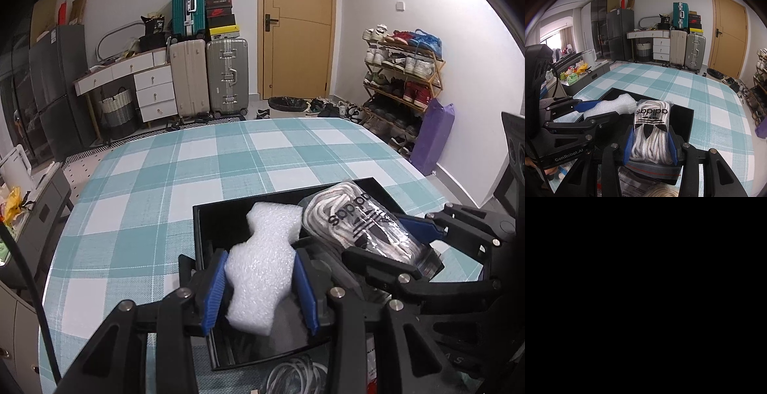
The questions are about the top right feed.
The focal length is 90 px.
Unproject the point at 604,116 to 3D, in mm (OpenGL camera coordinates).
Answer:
(-63, -16, -116)

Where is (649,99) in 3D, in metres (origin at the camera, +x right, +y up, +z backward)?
(-0.002, 0.009, -0.162)

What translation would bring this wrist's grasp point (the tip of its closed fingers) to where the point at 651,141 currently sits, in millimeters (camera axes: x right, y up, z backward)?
(1, -3, 33)

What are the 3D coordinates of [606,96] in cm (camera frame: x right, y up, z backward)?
(-9.2, 1.7, -18.2)

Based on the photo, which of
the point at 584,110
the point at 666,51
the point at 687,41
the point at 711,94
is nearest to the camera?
the point at 584,110

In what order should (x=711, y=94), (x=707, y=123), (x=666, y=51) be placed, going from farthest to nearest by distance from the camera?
(x=666, y=51) → (x=711, y=94) → (x=707, y=123)

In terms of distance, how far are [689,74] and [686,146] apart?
425 mm

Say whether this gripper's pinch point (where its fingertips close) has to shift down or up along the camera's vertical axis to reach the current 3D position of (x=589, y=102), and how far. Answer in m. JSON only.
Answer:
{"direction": "up", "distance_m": 0.041}

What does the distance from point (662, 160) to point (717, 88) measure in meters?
0.406

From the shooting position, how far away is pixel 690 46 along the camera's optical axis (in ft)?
4.224

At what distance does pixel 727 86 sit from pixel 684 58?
4.717 feet

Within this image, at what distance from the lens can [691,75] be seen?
41.1 cm

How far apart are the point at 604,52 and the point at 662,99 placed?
9.723 ft

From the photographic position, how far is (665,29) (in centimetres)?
130.5

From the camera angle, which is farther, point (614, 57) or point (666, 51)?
point (614, 57)

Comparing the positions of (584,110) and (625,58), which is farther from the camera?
(625,58)

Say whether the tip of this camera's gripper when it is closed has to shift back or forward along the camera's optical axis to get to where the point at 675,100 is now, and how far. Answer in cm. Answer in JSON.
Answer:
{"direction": "forward", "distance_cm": 14.4}

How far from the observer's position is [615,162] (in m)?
0.063

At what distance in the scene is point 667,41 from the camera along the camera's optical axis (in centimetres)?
143.4

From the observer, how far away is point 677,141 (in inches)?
3.34

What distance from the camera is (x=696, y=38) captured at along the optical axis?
1.130m

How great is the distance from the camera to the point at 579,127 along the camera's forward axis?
7.6cm

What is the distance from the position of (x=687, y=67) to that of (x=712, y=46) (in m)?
0.867

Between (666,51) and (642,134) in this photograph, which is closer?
(642,134)

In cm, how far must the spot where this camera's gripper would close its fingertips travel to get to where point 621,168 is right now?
9.1

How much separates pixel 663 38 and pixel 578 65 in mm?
1501

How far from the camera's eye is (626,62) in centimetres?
190.6
